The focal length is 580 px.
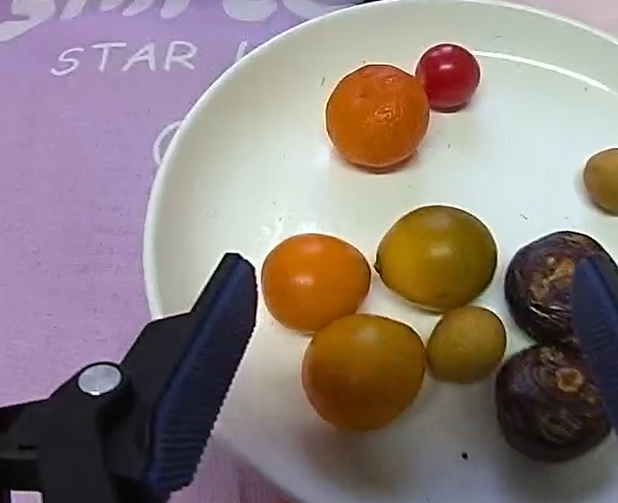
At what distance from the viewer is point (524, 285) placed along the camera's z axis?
19.3 centimetres

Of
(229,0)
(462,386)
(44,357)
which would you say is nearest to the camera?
(462,386)

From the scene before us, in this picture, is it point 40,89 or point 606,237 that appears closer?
point 606,237

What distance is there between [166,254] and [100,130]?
4.11 inches

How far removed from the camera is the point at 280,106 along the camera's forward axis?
25.9 cm

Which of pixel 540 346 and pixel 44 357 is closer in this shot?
pixel 540 346

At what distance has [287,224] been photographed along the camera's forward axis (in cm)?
24.2

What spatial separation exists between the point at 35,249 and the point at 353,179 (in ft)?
0.483

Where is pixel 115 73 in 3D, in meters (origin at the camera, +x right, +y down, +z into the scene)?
(-0.106, -0.089, 0.290)

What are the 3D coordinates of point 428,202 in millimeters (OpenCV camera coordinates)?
(51, -20, 242)

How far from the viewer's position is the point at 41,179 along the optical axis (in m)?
0.262

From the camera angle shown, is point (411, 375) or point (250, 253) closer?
point (411, 375)

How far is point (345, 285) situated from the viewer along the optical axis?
0.193 m

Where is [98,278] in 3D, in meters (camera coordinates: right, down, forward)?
(-0.089, 0.015, 0.237)

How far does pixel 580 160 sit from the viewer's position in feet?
0.804

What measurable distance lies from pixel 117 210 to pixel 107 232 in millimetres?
12

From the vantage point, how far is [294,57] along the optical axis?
26.1cm

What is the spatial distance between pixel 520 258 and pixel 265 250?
0.099 meters

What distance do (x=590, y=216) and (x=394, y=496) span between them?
0.475ft

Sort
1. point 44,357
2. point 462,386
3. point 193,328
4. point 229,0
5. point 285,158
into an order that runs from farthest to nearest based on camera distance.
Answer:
point 229,0
point 285,158
point 44,357
point 462,386
point 193,328

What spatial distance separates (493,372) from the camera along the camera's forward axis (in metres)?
0.199

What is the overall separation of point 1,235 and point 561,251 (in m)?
0.240

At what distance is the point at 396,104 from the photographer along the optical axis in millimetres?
229
